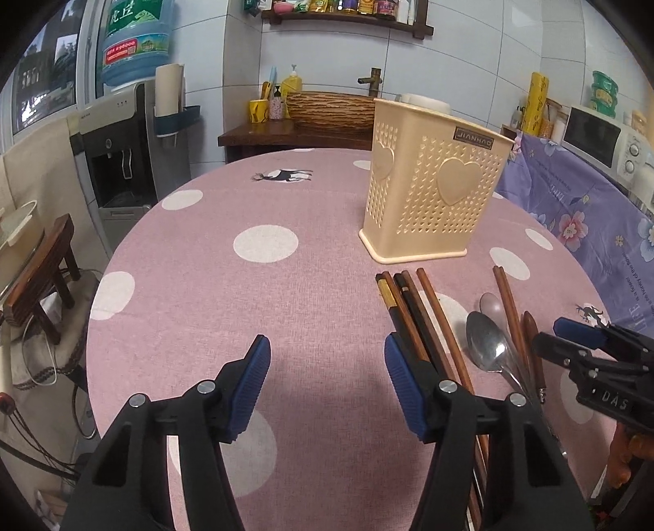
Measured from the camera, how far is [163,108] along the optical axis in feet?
1.603

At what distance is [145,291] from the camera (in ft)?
0.636

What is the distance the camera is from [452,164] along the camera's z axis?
184mm

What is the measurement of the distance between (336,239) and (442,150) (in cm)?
14.8

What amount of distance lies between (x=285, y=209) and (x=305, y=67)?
102.7 cm

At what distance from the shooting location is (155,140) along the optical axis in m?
0.556

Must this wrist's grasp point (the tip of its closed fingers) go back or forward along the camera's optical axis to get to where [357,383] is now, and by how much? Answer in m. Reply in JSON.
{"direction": "forward", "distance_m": 0.025}

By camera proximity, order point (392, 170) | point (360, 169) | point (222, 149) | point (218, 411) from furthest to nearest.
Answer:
point (222, 149) > point (360, 169) > point (392, 170) > point (218, 411)

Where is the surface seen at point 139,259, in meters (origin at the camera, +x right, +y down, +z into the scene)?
(-0.213, -0.017, 0.226)

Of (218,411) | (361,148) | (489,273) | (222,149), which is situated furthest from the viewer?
(222,149)

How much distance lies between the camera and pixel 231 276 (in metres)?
0.220

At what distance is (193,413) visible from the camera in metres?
0.059

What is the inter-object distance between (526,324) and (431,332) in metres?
0.117

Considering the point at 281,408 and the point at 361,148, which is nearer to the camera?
the point at 281,408

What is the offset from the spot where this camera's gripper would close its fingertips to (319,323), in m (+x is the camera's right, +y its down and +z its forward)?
(-0.006, 0.004, 0.060)

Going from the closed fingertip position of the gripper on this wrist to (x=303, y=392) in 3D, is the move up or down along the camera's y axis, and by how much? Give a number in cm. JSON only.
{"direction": "down", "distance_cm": 4.2}

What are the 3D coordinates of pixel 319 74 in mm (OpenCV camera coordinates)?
(-41, -923, 890)

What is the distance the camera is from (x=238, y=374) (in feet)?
0.264

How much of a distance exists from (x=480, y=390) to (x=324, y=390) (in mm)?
119

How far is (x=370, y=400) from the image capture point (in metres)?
0.147

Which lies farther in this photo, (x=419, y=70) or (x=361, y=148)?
(x=419, y=70)

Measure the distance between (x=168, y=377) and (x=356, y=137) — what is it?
0.805m

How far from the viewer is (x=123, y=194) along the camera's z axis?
631 millimetres

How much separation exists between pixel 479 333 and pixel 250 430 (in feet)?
0.579

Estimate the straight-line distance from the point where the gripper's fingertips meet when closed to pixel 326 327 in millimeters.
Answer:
59

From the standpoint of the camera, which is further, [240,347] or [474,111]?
[474,111]

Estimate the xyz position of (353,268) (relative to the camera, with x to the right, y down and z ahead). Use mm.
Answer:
(25, -6, 243)
